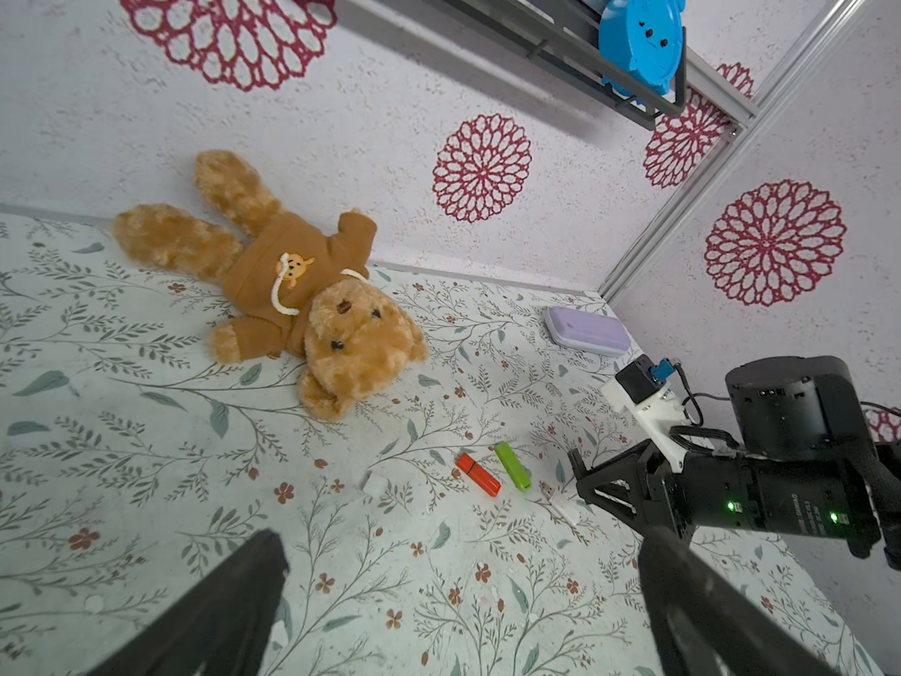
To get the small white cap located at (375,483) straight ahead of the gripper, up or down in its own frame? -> Down.
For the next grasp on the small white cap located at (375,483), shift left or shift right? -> Left.
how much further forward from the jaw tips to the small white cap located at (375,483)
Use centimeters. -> Around 21.0 centimeters.
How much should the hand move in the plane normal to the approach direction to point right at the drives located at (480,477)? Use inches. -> 0.4 inches right, 9.3 inches down.
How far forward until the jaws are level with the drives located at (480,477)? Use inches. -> Around 9.8 inches.
